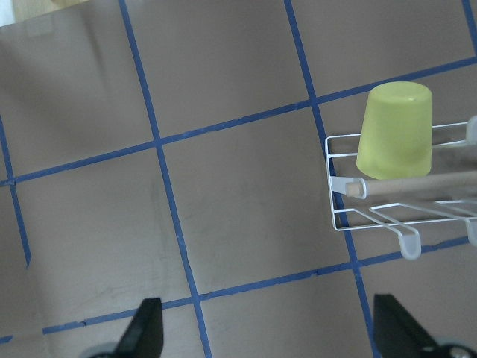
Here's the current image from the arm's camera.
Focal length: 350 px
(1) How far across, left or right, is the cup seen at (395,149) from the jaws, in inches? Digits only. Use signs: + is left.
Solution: -5.5
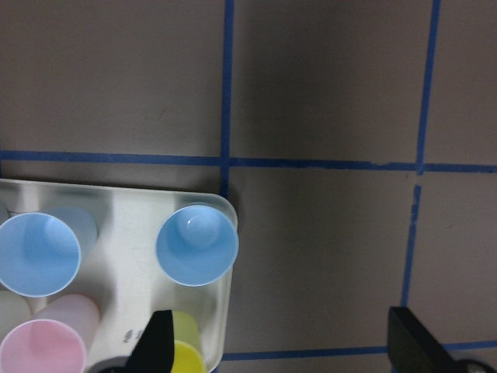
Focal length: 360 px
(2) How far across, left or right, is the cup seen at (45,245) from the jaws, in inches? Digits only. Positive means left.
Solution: 9.2
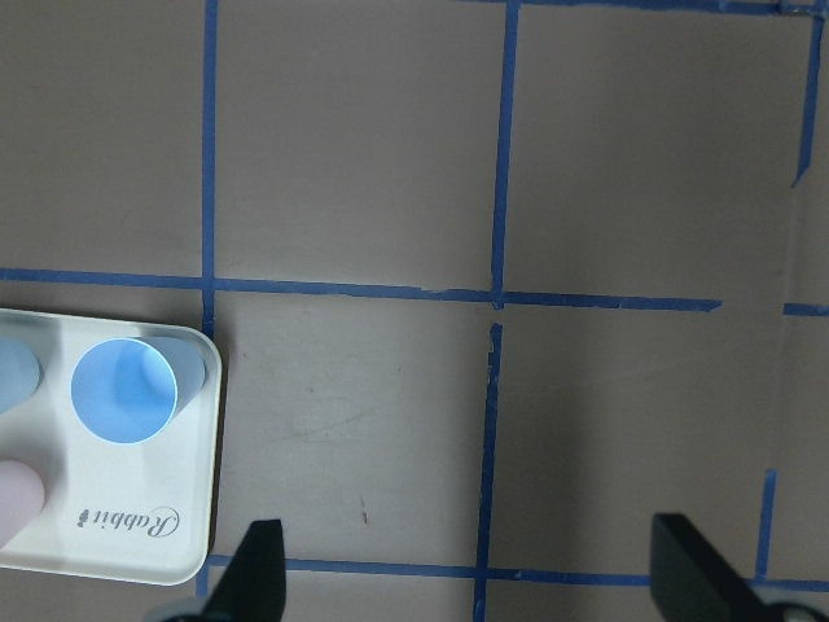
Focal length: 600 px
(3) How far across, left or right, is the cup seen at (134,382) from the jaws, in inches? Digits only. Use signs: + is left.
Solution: 9.6
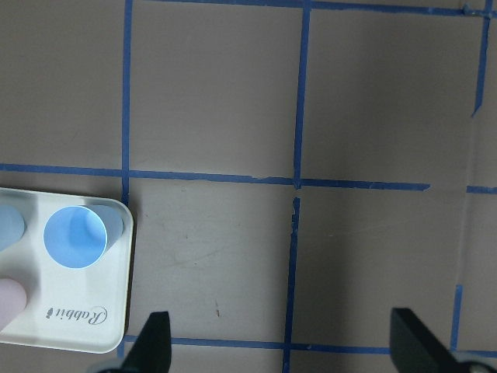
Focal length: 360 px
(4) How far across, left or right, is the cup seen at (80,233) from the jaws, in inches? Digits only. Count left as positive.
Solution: 9.7
